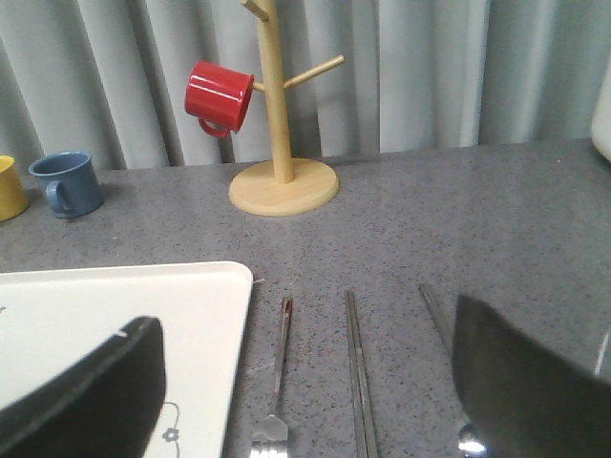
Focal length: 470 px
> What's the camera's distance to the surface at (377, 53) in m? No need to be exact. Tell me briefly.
0.64 m.
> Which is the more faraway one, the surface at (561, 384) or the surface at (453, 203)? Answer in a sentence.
That would be the surface at (453, 203).
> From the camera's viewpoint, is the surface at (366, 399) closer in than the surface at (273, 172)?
yes
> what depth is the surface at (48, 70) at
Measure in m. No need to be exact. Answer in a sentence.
I'd say 0.66 m.
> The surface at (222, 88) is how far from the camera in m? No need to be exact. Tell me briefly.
Looks like 0.53 m.
